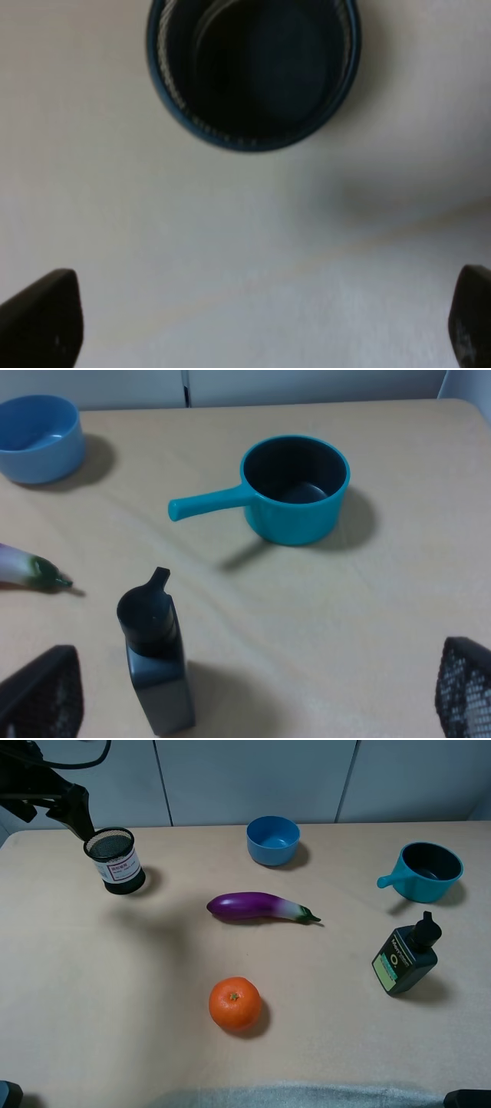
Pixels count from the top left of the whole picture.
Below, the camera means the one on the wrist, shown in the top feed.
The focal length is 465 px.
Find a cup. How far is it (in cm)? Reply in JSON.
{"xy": [253, 69], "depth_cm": 28.5}
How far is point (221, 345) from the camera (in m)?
0.312
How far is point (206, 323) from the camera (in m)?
0.311
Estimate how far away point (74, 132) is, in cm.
29.9
